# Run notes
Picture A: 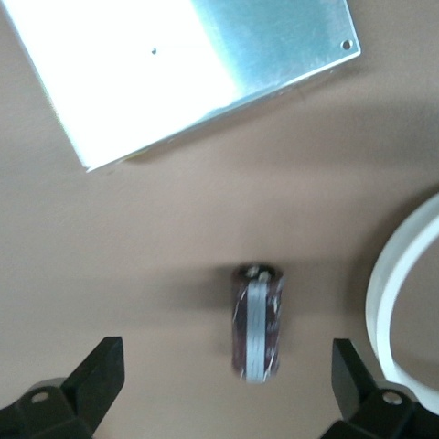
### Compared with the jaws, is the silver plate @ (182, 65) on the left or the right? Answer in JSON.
{"result": "left"}

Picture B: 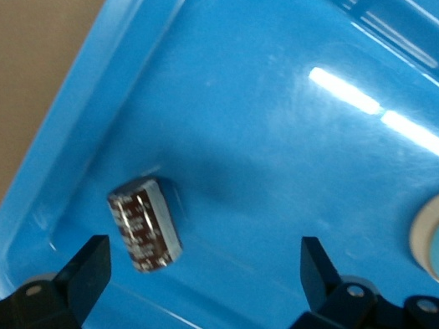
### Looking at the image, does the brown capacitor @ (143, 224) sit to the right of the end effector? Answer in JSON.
{"result": false}

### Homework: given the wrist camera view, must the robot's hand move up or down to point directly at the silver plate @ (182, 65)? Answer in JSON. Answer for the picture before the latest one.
{"result": "up"}

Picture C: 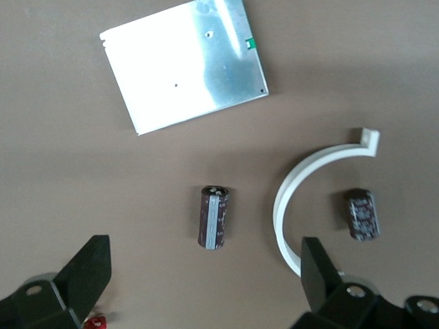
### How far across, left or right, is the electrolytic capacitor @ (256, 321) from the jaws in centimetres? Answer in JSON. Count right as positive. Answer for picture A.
{"right_cm": 1.4}

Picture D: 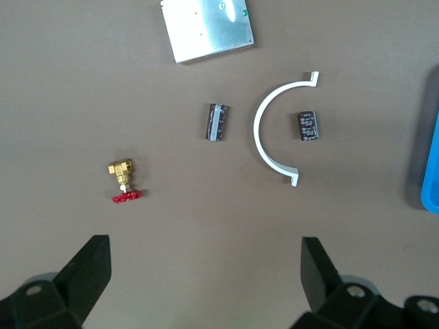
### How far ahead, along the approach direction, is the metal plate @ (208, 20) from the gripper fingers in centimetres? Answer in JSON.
{"result_cm": 36.9}

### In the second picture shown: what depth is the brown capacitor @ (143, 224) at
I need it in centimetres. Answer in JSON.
{"result_cm": 17.1}

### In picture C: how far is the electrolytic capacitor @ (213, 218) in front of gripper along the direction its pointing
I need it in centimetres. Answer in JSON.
{"result_cm": 16.8}

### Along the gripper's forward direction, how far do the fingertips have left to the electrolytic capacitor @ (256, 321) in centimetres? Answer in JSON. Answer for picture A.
{"result_cm": 2.7}

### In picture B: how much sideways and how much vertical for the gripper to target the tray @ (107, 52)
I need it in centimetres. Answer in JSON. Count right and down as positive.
{"right_cm": -4.5, "down_cm": -10.0}

